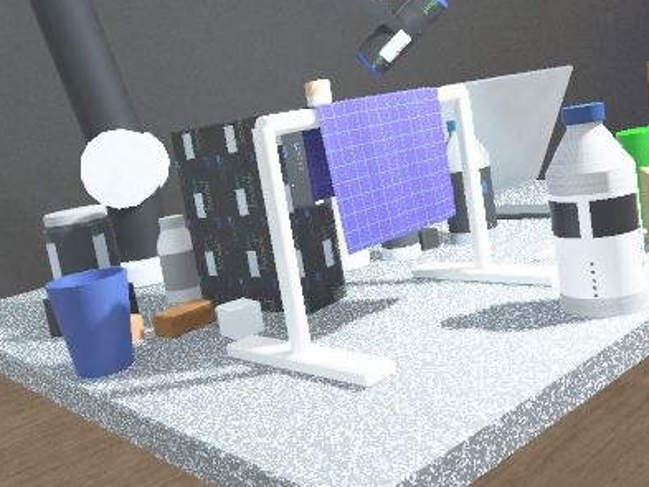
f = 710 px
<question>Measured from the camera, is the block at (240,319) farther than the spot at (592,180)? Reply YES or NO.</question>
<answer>YES</answer>
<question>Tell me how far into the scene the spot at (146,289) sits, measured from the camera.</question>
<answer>Approximately 95.6 cm</answer>
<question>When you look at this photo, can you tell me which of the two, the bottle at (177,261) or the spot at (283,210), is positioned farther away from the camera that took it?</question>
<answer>The bottle at (177,261)</answer>
